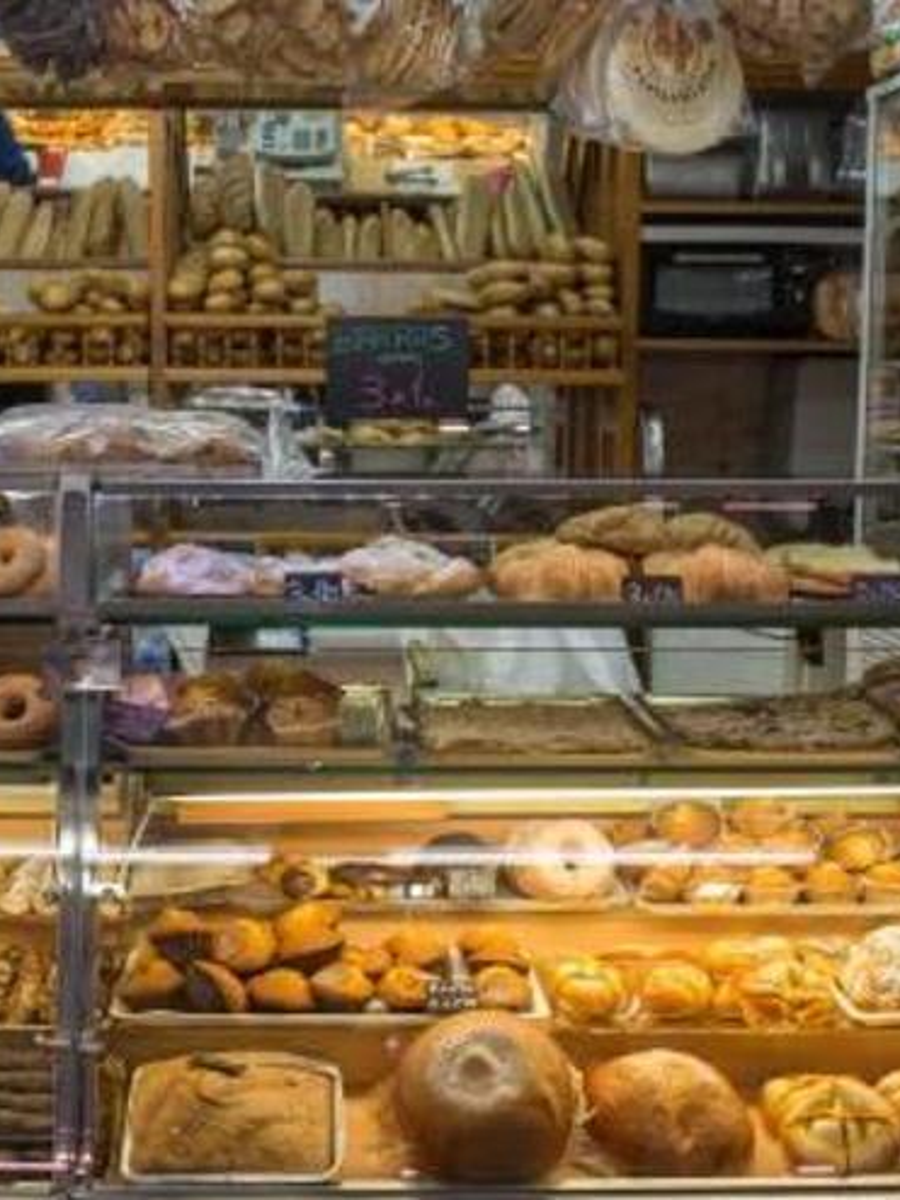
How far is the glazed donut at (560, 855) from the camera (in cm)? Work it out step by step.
Edge pixels: (503, 864), (616, 864)
Physical span ≈ 16.7 cm
Span in pixels = 616 - 503 = 113 px
Focal length ≈ 1900 px
Depth = focal length × physical span / span in pixels = 1900 × 16.7 / 113 = 280.8 cm
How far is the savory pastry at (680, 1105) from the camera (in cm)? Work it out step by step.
Edge pixels: (586, 1122), (754, 1122)
Physical span ≈ 21.1 cm
Span in pixels = 754 - 586 = 168 px
Depth = focal length × physical span / span in pixels = 1900 × 21.1 / 168 = 238.6 cm
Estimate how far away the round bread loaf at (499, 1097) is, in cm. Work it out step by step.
Edge pixels: (390, 1097), (582, 1097)
Physical span ≈ 23.3 cm
Span in pixels = 582 - 390 = 192 px
Depth = focal length × physical span / span in pixels = 1900 × 23.3 / 192 = 230.6 cm
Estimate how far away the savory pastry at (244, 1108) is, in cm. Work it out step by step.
Edge pixels: (123, 1116), (343, 1116)
Physical span ≈ 27.6 cm
Span in pixels = 343 - 123 = 220 px
Depth = focal length × physical span / span in pixels = 1900 × 27.6 / 220 = 238.4 cm
